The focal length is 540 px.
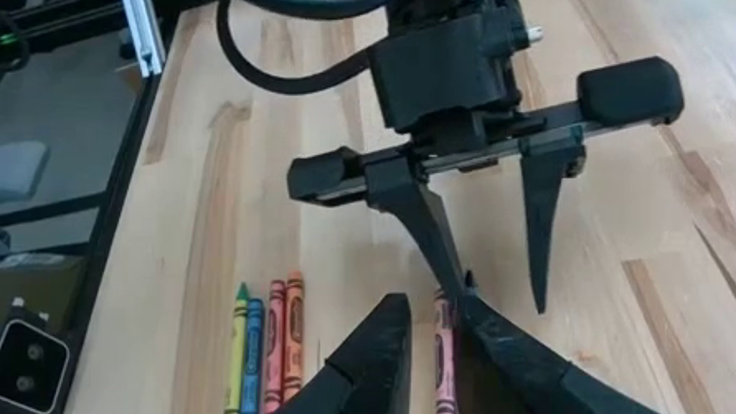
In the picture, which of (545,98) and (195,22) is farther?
(195,22)

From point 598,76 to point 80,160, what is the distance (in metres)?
1.967

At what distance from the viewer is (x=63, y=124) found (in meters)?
2.053

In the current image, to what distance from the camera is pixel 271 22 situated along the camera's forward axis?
20.76 inches

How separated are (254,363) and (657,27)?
35.7cm

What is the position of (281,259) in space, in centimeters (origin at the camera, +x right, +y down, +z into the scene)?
(-5.3, 3.3, 33.5)

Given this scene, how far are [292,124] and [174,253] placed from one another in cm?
13.1

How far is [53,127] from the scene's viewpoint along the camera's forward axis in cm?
205.8

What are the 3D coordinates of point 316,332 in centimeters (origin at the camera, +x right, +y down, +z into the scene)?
(-2.8, 6.9, 29.5)

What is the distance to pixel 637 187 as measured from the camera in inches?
11.86

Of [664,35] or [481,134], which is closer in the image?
[481,134]

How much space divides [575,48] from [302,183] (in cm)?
24.5

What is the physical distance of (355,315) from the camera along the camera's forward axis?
11.59 inches

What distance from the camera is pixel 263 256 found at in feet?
1.114

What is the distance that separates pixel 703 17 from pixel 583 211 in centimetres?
19.7

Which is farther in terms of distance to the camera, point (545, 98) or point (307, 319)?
point (545, 98)

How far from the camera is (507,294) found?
27.9 cm

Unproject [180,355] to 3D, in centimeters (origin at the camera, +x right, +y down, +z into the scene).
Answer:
(-10.7, 8.6, 30.7)

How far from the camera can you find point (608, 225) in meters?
0.290

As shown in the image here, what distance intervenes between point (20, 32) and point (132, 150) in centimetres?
30.7

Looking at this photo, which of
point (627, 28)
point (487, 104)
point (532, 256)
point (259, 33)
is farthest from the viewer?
point (259, 33)

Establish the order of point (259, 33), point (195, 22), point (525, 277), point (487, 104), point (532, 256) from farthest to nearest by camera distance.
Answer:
1. point (195, 22)
2. point (259, 33)
3. point (525, 277)
4. point (532, 256)
5. point (487, 104)

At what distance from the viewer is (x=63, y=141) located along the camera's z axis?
77.74 inches
